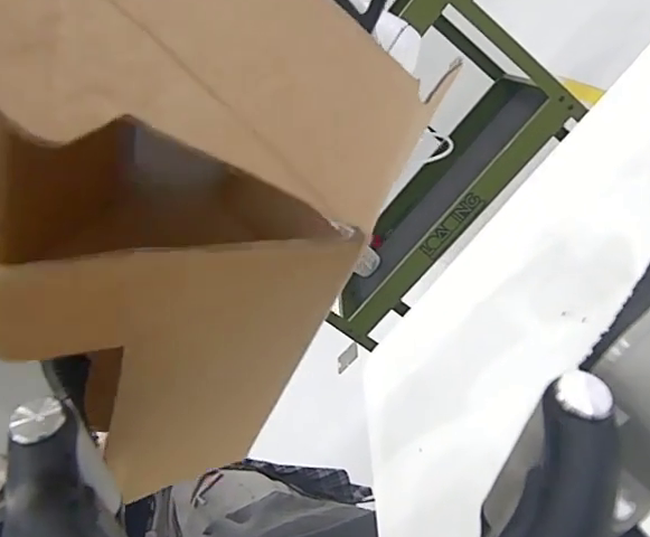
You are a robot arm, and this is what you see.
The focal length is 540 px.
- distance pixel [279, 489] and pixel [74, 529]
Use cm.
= 85.3
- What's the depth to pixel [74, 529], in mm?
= 69
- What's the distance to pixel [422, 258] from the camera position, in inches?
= 42.1
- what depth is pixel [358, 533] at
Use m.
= 0.662
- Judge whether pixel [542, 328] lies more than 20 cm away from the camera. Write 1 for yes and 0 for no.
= 1
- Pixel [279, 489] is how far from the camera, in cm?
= 85.8
